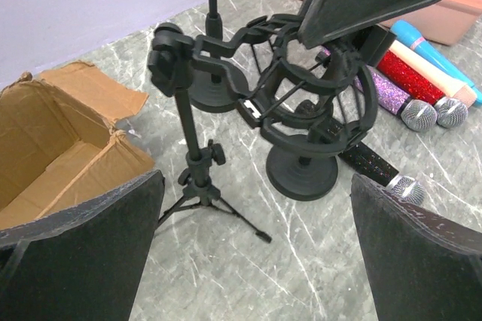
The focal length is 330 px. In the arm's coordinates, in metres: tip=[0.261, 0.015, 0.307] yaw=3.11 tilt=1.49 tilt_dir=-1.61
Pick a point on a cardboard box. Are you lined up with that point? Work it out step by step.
Cardboard box: at (43, 154)
Going straight down, the gripper lands at: (246, 294)
Gap right in the image ≈ -0.285 m
Gap up in the image ≈ 0.161 m
Image right, in the arm's axes = (cos(yaw), sin(yaw)) = (cos(3.11), sin(3.11)) = (-1.000, 0.032)
Image up, in the arm's axes = (-sin(yaw), cos(yaw)) = (-0.032, -1.000)
Move = gap right * image right + gap up * image up = -0.285 * (-1.000, 0.032) + 0.161 * (-0.032, -1.000) = (0.280, -0.170) m
New position = tip + move = (0.261, 0.015) + (0.280, -0.170) = (0.541, -0.155) m
Length of the move = sqrt(0.280^2 + (-0.170)^2) = 0.328 m
Lined up (within 0.02 m)? 0.328 >= 0.02, so no
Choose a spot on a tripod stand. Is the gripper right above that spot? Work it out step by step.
Tripod stand: at (169, 61)
Going straight down, the gripper lands at: (246, 294)
Gap right in the image ≈ -0.051 m
Gap up in the image ≈ 0.070 m
Image right, in the arm's axes = (cos(yaw), sin(yaw)) = (cos(3.11), sin(3.11)) = (-1.000, 0.032)
Image up, in the arm's axes = (-sin(yaw), cos(yaw)) = (-0.032, -1.000)
Move = gap right * image right + gap up * image up = -0.051 * (-1.000, 0.032) + 0.070 * (-0.032, -1.000) = (0.049, -0.072) m
New position = tip + move = (0.261, 0.015) + (0.049, -0.072) = (0.310, -0.057) m
Length of the move = sqrt(0.049^2 + (-0.072)^2) = 0.087 m
Lined up (within 0.02 m)? 0.087 >= 0.02, so no
